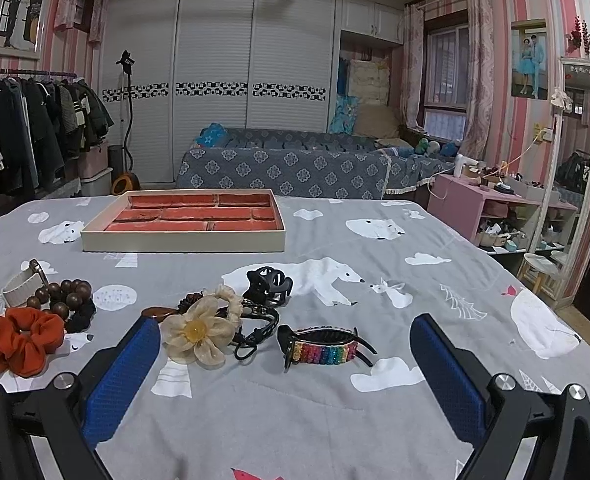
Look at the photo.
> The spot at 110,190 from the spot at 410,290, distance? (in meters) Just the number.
3.45
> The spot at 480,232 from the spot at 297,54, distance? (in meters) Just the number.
2.90
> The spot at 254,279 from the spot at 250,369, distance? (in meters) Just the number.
0.10
